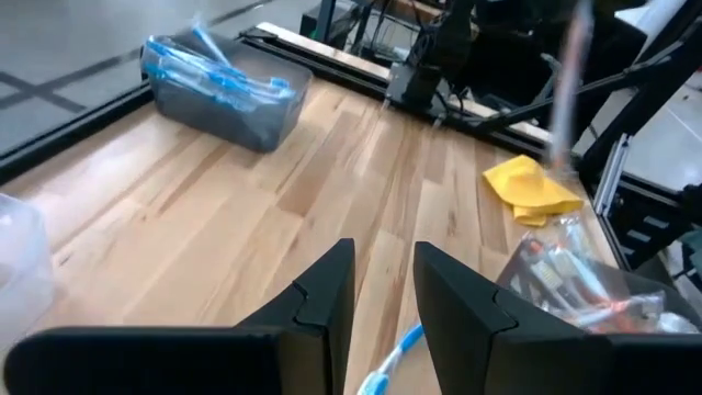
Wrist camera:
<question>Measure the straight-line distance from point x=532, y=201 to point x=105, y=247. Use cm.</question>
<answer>approx. 56.6 cm</answer>
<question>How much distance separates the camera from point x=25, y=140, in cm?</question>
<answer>approx. 37.1 cm</answer>
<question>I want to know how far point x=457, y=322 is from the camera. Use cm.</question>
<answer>approx. 7.2 cm</answer>
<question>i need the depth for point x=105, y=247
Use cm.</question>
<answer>approx. 32.7 cm</answer>
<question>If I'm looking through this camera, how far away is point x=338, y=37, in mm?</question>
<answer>approx. 2188 mm</answer>
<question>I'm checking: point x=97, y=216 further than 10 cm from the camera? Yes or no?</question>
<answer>yes</answer>
